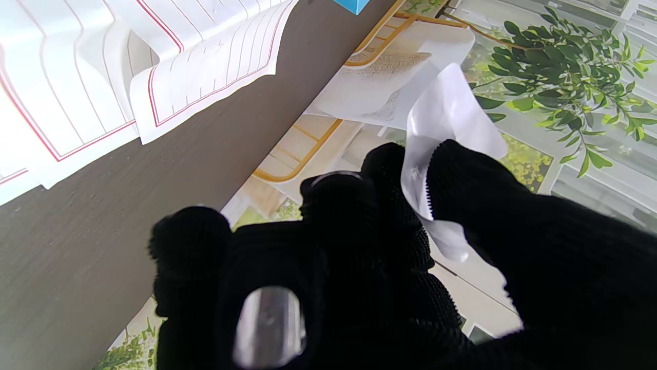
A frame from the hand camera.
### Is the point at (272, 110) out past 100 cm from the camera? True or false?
false

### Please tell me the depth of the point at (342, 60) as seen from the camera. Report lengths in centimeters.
59.7

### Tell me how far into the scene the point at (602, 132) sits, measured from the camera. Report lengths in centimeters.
46.1

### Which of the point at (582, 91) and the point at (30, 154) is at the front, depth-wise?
point at (30, 154)

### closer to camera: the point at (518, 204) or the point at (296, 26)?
point at (518, 204)

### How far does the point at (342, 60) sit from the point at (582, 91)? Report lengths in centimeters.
44.8

